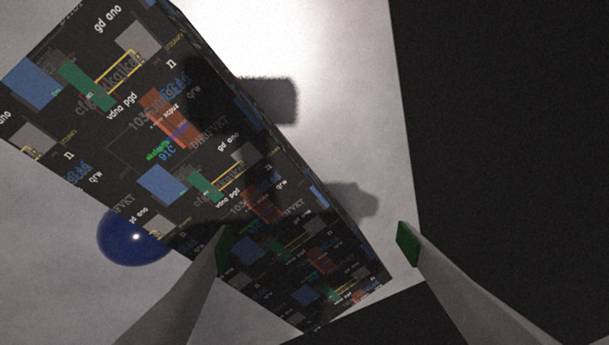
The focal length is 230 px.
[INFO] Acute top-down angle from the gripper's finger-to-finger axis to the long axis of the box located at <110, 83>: 54 degrees
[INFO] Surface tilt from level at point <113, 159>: 0 degrees
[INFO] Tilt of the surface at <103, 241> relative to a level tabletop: 37 degrees
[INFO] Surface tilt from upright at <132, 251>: 81 degrees
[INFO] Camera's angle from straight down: 27 degrees
